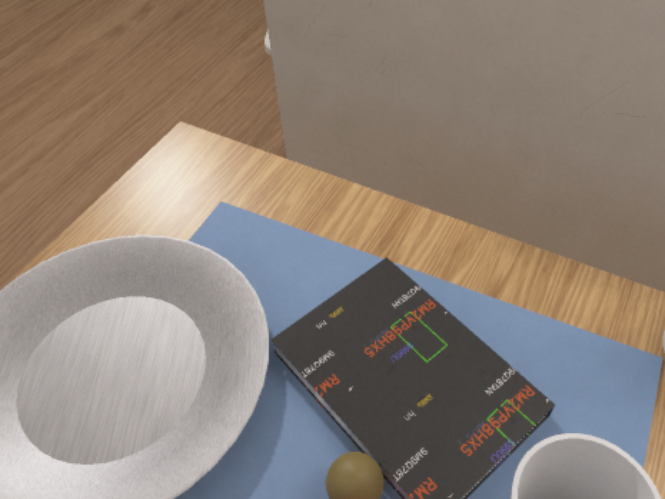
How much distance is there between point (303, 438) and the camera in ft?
1.54

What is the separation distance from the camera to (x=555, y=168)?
0.75 m

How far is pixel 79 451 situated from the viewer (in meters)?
0.47

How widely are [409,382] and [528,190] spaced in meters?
0.42

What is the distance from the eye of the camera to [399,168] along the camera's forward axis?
889 millimetres

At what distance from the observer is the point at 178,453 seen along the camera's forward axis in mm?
456

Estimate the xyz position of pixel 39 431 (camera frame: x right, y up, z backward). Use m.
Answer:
(-0.221, -0.137, -0.482)

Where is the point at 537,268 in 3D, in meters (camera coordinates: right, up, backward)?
(0.187, -0.017, -0.557)

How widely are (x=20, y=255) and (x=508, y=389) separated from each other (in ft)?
4.95

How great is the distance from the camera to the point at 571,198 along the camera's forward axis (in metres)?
0.77

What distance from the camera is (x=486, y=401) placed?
18.00 inches

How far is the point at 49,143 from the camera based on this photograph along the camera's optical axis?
1913 millimetres

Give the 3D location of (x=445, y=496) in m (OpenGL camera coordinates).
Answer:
(0.076, -0.166, -0.417)

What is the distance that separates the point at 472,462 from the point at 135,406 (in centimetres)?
25.8

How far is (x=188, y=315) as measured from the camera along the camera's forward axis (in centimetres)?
53.9

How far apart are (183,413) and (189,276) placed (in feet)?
0.41
